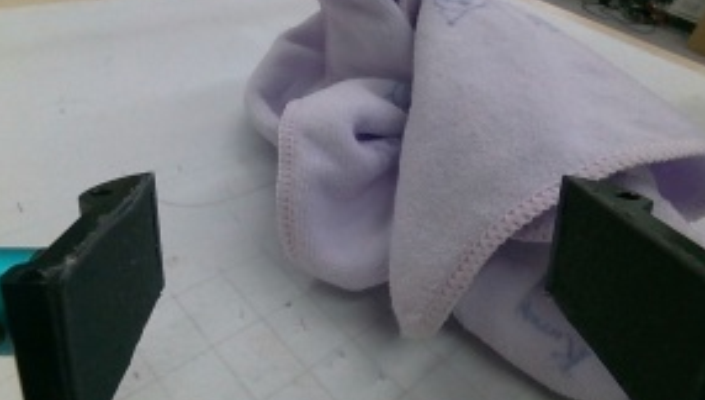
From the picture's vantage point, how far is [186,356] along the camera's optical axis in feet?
0.53

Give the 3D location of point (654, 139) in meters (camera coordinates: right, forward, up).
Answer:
(0.086, 0.160, 0.017)

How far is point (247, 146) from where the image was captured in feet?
0.84

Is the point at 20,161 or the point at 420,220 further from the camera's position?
the point at 20,161

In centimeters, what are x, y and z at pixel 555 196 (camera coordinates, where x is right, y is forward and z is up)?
(5.1, 14.2, 0.1)

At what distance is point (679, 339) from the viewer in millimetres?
75

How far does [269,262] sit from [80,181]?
0.287 ft

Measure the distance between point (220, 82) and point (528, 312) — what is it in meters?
0.21

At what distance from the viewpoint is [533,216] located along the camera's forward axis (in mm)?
142

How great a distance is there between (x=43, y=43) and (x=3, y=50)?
0.073 feet

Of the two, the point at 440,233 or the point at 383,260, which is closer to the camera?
the point at 440,233

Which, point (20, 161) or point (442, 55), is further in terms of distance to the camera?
point (20, 161)

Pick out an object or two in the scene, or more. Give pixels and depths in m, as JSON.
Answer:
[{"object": "towel", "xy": [469, 117], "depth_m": 0.170}]

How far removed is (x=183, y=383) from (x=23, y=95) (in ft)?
0.60

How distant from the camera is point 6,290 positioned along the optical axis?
2.43 inches

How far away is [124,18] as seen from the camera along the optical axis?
1.121ft

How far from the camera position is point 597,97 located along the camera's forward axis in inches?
7.00

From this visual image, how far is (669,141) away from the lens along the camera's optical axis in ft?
0.53
